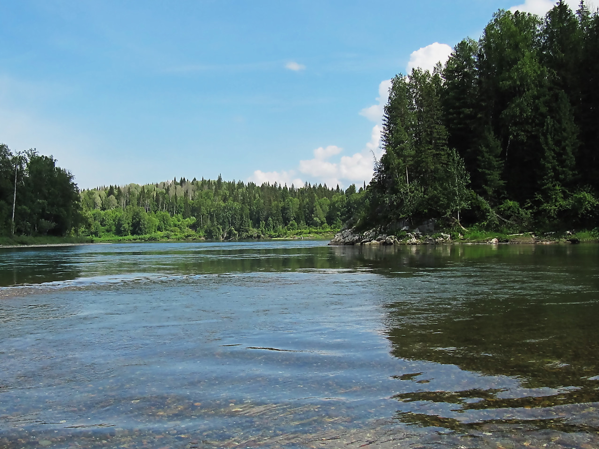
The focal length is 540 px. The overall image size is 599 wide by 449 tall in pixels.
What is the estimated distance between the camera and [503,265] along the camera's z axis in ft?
121

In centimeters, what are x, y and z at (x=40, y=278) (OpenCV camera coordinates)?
(-1725, 358, 3426)

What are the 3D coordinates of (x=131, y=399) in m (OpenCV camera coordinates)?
(-2.88, 3.01, 8.82)

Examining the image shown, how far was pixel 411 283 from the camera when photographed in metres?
27.9

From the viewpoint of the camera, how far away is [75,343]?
13.6 metres

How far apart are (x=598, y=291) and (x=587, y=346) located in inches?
426

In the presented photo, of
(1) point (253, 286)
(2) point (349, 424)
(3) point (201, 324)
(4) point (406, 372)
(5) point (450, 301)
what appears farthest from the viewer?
(1) point (253, 286)

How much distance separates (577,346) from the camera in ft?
41.5

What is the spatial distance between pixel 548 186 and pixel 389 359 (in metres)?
74.6

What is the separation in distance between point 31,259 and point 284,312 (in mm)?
51797

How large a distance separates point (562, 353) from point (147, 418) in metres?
8.93

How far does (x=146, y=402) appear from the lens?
342 inches

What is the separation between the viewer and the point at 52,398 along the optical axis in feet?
29.0

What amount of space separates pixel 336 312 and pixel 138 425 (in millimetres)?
11808

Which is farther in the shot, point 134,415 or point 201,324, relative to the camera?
point 201,324

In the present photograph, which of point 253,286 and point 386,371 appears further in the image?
point 253,286

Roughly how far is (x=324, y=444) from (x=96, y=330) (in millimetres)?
10828

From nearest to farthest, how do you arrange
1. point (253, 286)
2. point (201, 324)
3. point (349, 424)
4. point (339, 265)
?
point (349, 424), point (201, 324), point (253, 286), point (339, 265)

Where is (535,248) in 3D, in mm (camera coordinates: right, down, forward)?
(25051, 2753, 60666)

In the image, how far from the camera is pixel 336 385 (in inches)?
384

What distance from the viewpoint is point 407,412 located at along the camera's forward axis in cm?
817

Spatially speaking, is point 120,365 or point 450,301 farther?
point 450,301

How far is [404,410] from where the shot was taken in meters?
8.30
